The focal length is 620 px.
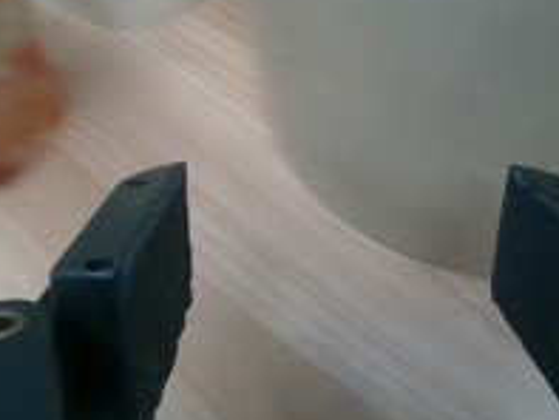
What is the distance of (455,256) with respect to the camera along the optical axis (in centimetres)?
14.6

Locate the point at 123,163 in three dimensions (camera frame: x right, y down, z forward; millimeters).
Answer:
(-43, -13, 168)

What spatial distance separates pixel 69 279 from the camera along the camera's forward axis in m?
0.07

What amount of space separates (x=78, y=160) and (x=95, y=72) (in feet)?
0.11

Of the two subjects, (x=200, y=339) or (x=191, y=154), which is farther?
(x=191, y=154)

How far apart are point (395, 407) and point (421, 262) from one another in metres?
0.04

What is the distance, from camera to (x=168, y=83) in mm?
185

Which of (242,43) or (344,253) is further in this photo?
(242,43)

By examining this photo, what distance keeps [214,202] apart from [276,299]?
3.2 cm

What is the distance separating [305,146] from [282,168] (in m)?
0.01

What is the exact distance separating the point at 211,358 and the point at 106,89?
0.296ft

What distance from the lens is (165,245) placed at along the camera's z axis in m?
0.09

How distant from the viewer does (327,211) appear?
15.9 centimetres

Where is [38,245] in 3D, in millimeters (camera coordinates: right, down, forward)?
(-60, 9, 155)

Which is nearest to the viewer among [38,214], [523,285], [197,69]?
[523,285]

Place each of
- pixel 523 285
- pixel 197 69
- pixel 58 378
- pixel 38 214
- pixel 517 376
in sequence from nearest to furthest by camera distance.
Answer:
pixel 58 378 < pixel 523 285 < pixel 517 376 < pixel 38 214 < pixel 197 69

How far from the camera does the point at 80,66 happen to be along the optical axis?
18.9 cm

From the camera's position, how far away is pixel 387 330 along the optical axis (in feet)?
0.47

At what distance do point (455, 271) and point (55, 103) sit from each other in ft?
0.37

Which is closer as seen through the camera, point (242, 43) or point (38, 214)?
point (38, 214)

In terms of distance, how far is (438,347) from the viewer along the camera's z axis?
0.14 metres

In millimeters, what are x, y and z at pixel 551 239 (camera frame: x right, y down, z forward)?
(37, 4, 83)

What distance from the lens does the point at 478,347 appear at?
0.14 meters
